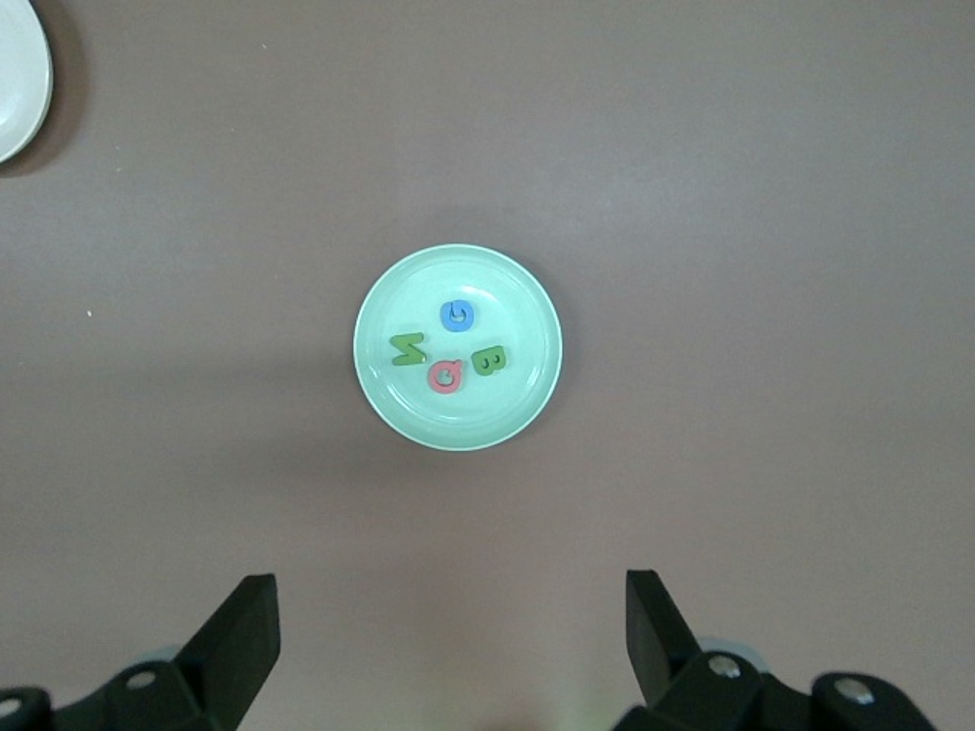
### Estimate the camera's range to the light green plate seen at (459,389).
0.591 m.

